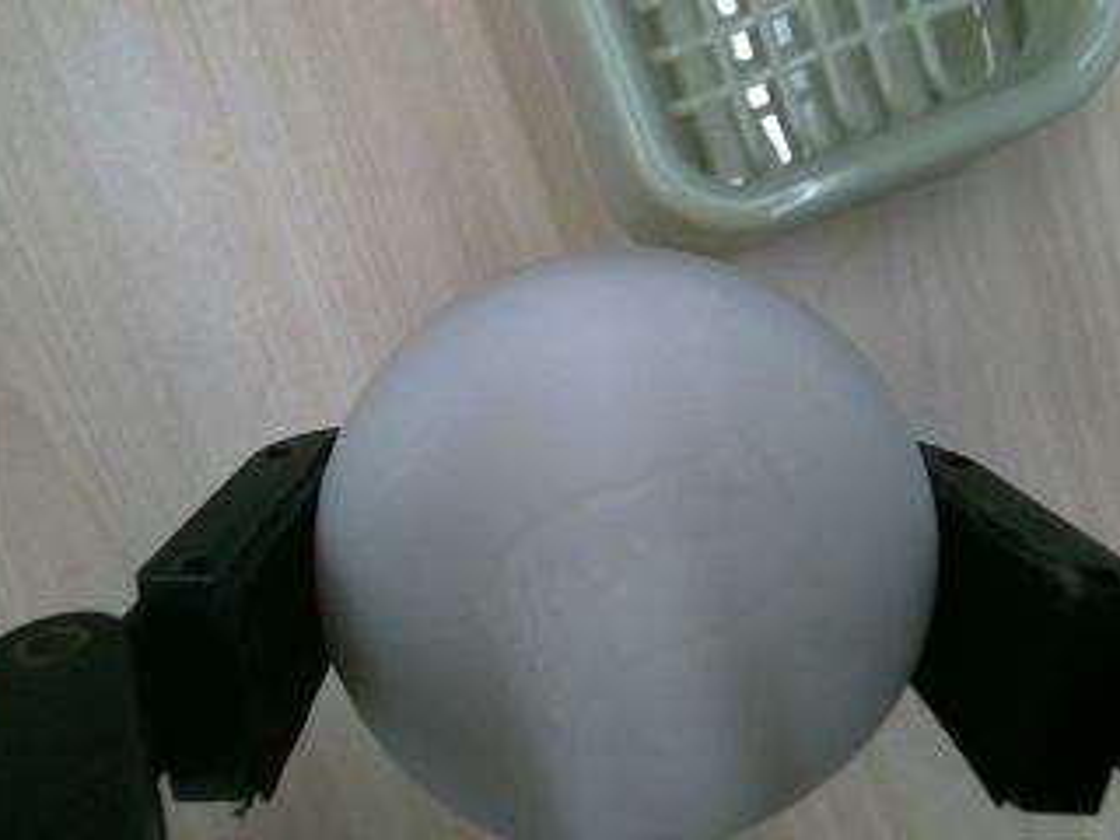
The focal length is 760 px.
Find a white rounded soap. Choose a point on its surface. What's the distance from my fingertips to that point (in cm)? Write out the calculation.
Where the fingertips would meet: at (587, 463), depth ≈ 11.2 cm
White rounded soap: at (628, 516), depth ≈ 6.8 cm
Ahead = object depth - fingertip depth = 6.8 - 11.2 = -4.4 cm
Right of the fingertips ≈ 0.0 cm
Down from the fingertips ≈ 0.2 cm
Distance = √(ahead² + right² + down²) = √((-4.4)² + 0.0² + 0.2²) = 4.4 cm
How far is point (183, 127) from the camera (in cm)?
15.7
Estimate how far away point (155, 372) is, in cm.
16.3
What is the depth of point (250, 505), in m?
0.08
